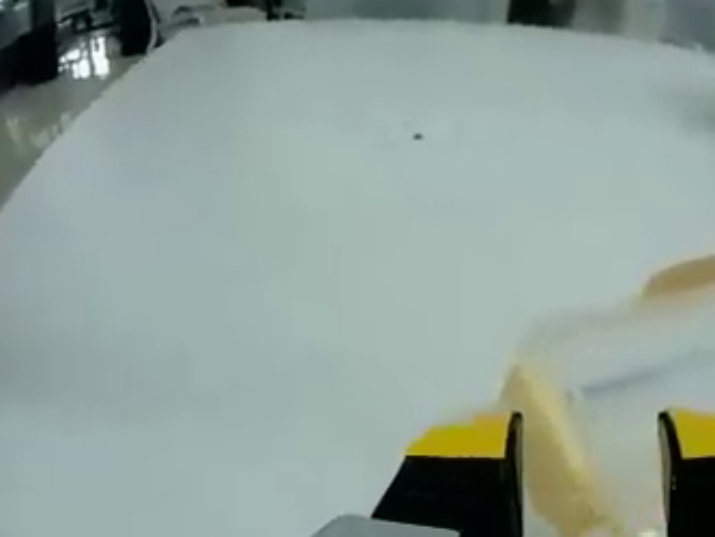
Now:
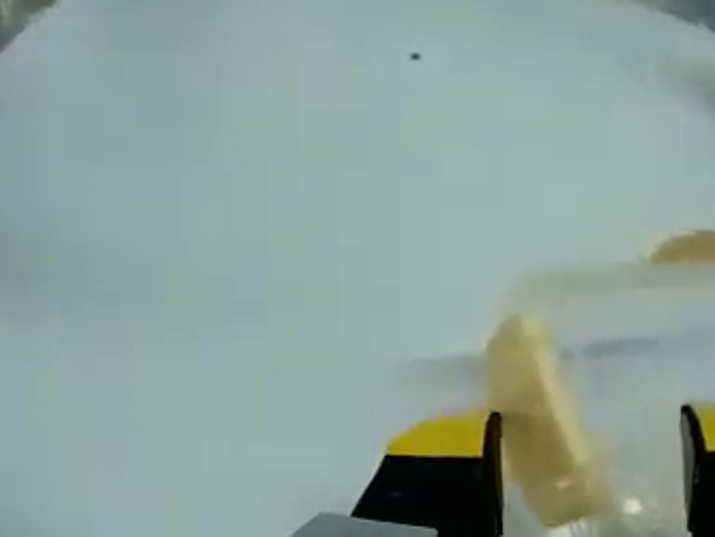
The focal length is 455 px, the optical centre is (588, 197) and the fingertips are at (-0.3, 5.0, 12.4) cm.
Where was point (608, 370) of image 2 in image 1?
[615, 403]
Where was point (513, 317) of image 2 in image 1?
[518, 364]
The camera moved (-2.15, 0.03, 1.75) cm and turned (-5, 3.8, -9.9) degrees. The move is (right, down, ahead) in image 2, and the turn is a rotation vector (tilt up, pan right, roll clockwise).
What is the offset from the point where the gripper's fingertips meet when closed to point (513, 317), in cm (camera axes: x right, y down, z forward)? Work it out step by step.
In image 1: (518, 364)
Lens distortion: too large to triangulate
Depth ≈ 13.4 cm
Right of the camera = (x − centre x) × depth / focal length = (513 − 588) × 13.4 / 455 = -2.2 cm
Down from the camera = (y − centre y) × depth / focal length = (317 − 197) × 13.4 / 455 = 3.5 cm
Offset = (right, down, depth) − fingertips = (-2.2, 3.5, 13.4) − (-0.3, 5.0, 12.4) = (-1.9, -1.5, 1.0) cm
Between the fingers? maybe
